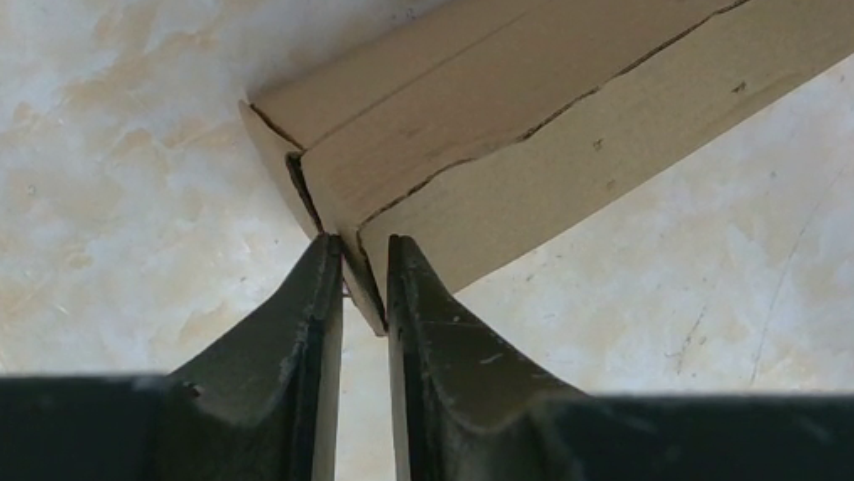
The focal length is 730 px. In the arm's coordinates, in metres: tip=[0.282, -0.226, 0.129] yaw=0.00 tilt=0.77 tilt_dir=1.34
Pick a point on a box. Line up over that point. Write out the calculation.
Box: at (498, 116)
Going straight down, the gripper lands at: (361, 250)
Error right in the picture ≈ 0.029 m
Error up in the picture ≈ 0.028 m
Picture right, in the arm's axes = (cos(yaw), sin(yaw)) = (cos(0.00), sin(0.00)) = (1.000, 0.000)
Picture up, in the arm's axes = (-sin(yaw), cos(yaw)) = (0.000, 1.000)
Move = error right × picture right + error up × picture up = 0.029 × (1.000, 0.000) + 0.028 × (0.000, 1.000) = (0.029, 0.028) m
Target = tip + move = (0.282, -0.226) + (0.029, 0.028) = (0.311, -0.198) m
Length of the move = √(0.029² + 0.028²) = 0.040 m
Lined up before the move (within 0.02 m)? 0.040 ≥ 0.02, so no
